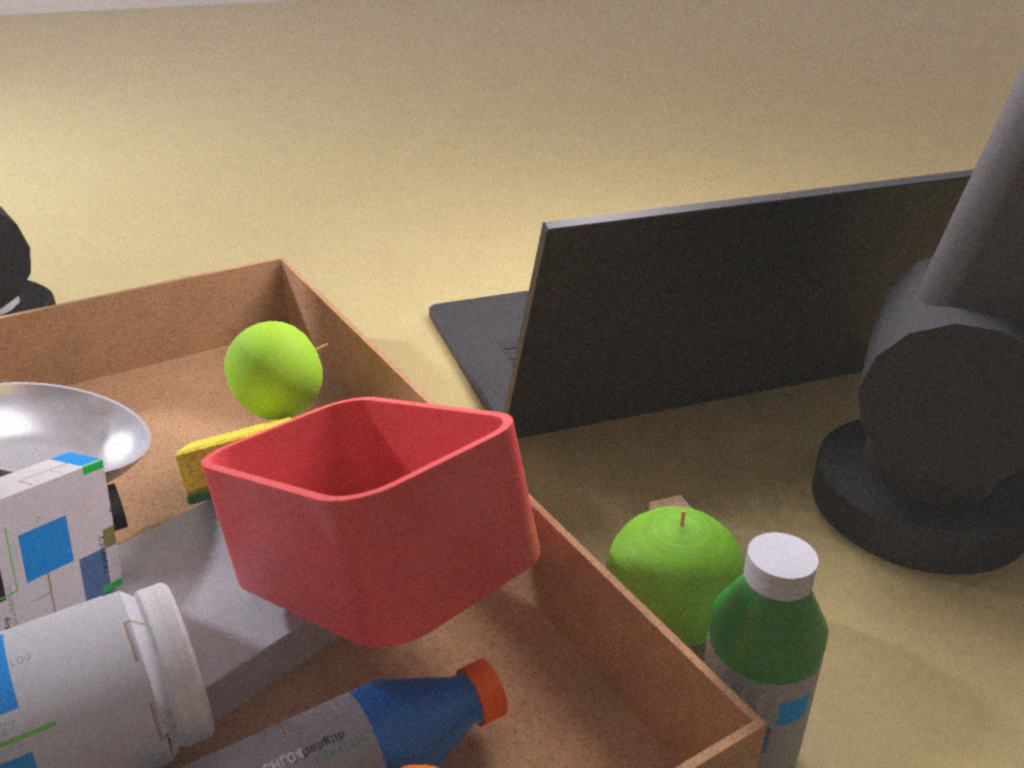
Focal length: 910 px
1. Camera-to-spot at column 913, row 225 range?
64.5 cm
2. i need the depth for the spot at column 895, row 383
53.8 cm
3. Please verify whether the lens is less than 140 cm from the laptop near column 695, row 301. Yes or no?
Yes
